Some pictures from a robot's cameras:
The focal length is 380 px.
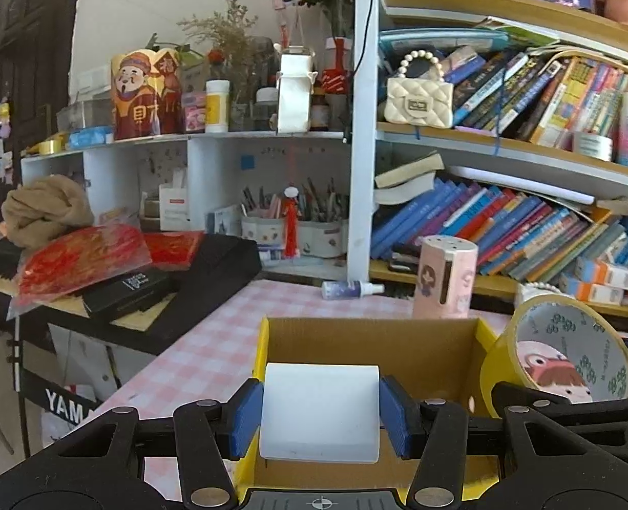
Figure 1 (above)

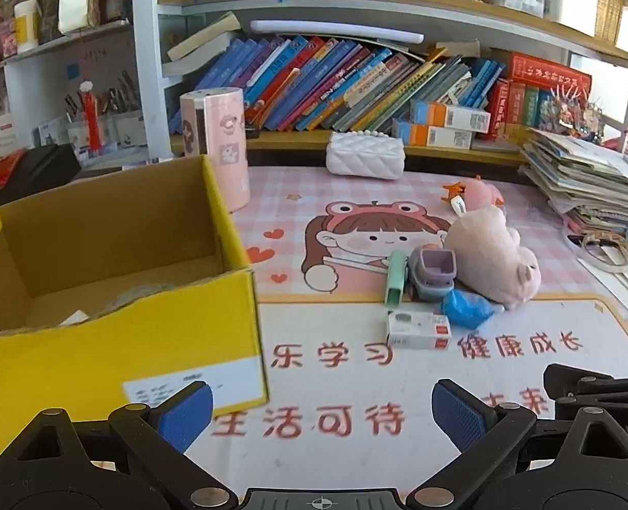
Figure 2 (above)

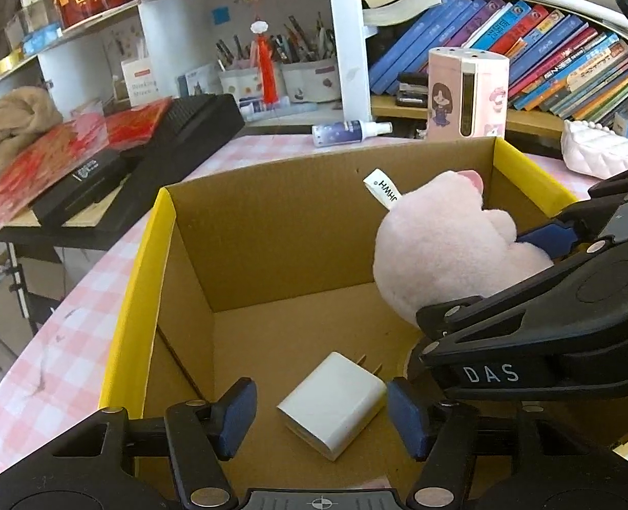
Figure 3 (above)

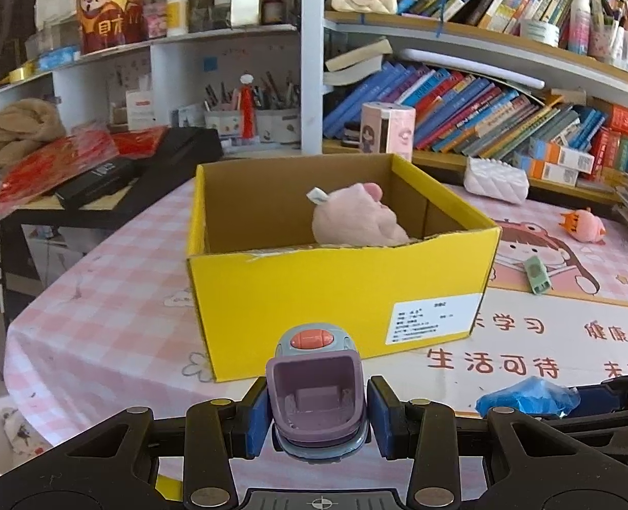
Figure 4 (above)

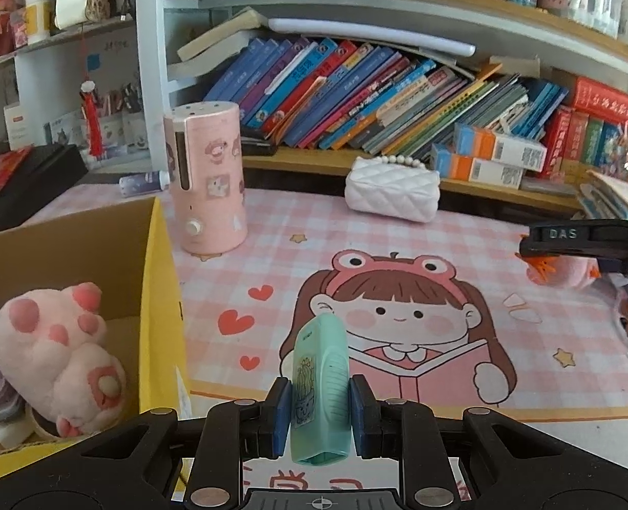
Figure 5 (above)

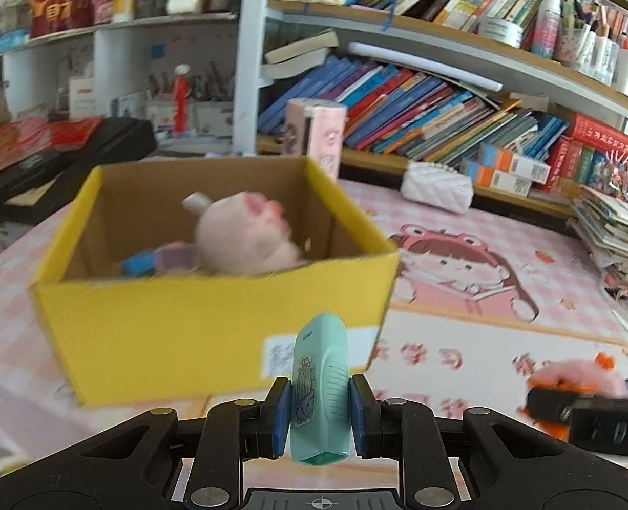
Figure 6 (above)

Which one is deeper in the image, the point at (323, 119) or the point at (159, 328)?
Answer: The point at (323, 119)
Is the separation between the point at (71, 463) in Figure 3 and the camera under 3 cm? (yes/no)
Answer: No
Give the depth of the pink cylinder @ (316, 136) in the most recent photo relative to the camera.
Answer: Roughly 49.6 cm
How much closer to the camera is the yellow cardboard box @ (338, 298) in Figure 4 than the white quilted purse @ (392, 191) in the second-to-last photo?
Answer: 20.7 cm
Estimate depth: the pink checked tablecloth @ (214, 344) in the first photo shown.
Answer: Roughly 54.8 cm
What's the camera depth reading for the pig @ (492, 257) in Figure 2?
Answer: Roughly 33.5 cm
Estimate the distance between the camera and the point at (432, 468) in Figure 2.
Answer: Roughly 21.3 cm
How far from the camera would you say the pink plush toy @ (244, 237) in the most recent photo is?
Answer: Roughly 29.5 cm
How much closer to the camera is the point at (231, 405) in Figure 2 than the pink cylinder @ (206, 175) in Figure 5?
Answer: 13.4 cm
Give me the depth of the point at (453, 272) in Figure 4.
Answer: Roughly 29.2 cm
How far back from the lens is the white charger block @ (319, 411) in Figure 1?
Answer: Roughly 13.0 cm
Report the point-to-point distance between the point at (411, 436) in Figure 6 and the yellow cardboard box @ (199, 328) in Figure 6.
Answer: Roughly 18.2 cm
